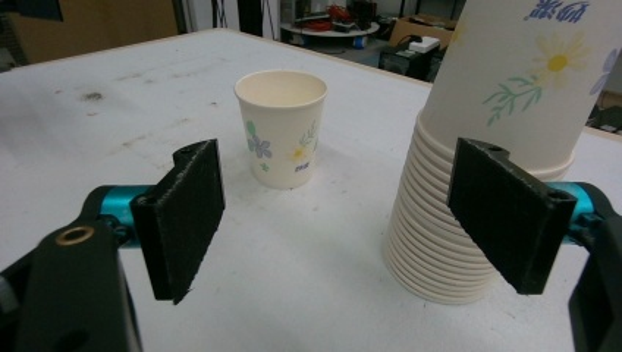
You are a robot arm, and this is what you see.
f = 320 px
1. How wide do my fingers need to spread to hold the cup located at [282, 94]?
5.6 cm
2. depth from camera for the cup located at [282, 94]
27.3 cm
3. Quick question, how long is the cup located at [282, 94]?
9.8 cm
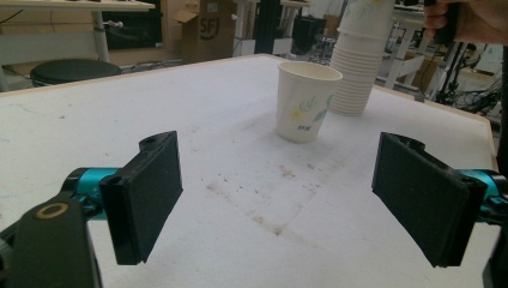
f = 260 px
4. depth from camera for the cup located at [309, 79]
26.2 cm
